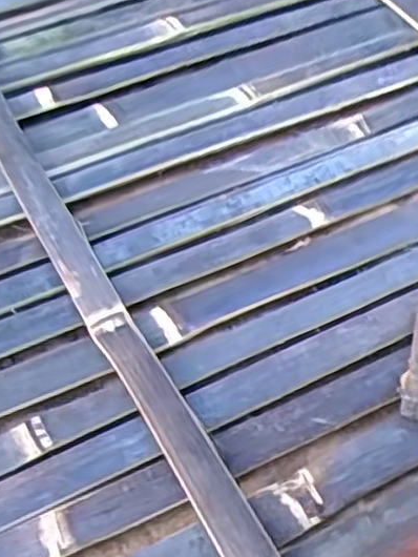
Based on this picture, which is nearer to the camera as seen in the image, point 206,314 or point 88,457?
point 88,457

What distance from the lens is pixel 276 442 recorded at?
47.6cm

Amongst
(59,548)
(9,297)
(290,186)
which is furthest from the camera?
(290,186)

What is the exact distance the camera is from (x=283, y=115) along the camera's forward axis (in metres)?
0.697

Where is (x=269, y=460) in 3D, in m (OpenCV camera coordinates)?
(0.038, 0.115, 0.475)

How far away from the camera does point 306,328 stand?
0.536 metres

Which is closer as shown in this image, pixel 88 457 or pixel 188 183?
pixel 88 457

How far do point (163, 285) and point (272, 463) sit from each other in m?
0.163

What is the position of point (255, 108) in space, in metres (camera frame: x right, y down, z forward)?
(0.043, -0.151, 0.702)

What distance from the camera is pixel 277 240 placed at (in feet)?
1.959

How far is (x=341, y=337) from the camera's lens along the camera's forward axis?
52.2 cm

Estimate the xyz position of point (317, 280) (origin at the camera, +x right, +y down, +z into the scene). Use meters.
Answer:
(0.081, 0.001, 0.568)

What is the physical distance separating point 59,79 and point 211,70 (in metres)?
0.145

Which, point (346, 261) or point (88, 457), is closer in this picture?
point (88, 457)

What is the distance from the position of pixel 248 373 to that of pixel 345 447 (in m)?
0.081

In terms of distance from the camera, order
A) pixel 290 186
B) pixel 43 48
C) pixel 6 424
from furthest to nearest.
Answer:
pixel 43 48
pixel 290 186
pixel 6 424

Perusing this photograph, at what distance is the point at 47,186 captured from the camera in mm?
640

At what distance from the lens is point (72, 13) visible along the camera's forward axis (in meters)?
0.851

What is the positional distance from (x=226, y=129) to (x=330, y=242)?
158 millimetres

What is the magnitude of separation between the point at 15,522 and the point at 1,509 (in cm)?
1.3

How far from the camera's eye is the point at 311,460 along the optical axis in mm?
488

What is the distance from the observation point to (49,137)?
0.708 meters

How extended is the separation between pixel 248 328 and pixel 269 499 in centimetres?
13.3
